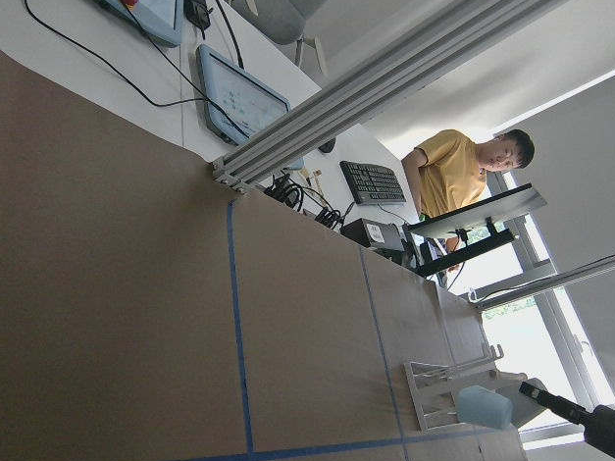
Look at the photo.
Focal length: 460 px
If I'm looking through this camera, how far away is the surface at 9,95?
~45.8 centimetres
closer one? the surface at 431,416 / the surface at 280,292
The surface at 280,292
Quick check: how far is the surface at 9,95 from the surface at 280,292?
~42.0 centimetres
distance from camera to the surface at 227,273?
~61.5 centimetres
